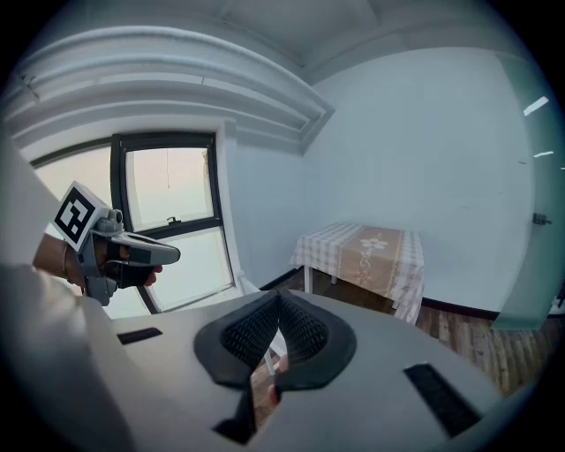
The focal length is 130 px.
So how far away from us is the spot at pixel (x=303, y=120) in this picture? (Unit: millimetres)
1373
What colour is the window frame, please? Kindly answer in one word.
Black
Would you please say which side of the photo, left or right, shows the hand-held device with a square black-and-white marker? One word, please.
Left
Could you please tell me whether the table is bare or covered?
Covered with a cloth
